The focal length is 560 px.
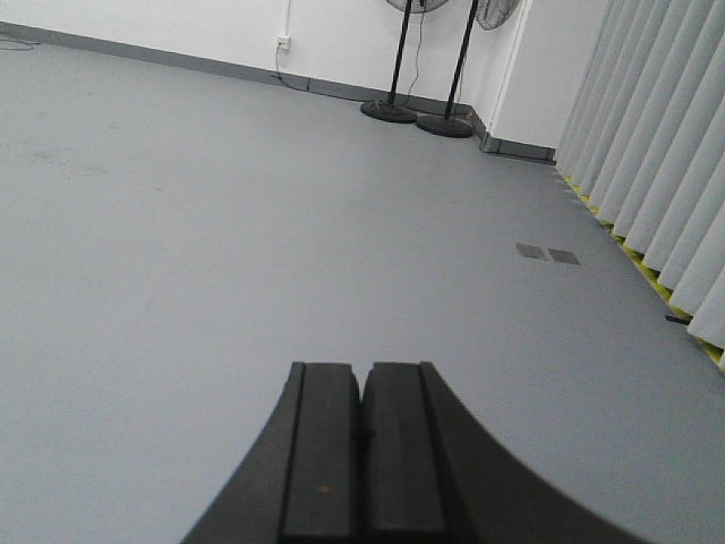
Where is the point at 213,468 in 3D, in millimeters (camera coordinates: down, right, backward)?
(445, -304, -1163)

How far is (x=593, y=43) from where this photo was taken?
3127 mm

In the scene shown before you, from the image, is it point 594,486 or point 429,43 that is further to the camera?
point 429,43

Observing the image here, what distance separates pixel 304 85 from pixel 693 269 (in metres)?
2.951

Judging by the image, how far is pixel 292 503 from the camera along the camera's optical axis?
0.320 ft

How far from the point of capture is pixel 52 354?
136.5 cm

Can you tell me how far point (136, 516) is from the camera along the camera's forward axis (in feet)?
3.439

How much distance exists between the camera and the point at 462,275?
6.715 feet

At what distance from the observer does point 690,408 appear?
1.598 metres

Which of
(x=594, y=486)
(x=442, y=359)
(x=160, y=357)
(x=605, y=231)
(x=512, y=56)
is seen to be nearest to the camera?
(x=594, y=486)

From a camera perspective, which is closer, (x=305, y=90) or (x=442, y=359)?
(x=442, y=359)

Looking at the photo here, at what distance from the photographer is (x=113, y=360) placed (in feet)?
4.533

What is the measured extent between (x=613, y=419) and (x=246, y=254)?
1224 mm

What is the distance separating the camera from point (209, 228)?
2.041m

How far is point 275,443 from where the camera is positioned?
4.53 inches

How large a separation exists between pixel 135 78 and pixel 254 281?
240.9 centimetres

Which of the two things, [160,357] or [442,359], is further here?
[442,359]

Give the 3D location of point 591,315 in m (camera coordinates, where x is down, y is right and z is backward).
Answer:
(0.219, 0.801, -1.960)

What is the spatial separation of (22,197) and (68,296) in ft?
2.163

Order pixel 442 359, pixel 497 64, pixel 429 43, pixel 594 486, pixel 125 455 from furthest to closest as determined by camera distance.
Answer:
pixel 429 43 → pixel 497 64 → pixel 442 359 → pixel 594 486 → pixel 125 455

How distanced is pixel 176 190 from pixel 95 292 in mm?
760

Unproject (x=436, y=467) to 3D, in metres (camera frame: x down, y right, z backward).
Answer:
(0.040, 0.014, -0.106)

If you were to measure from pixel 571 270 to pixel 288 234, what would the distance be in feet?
3.700
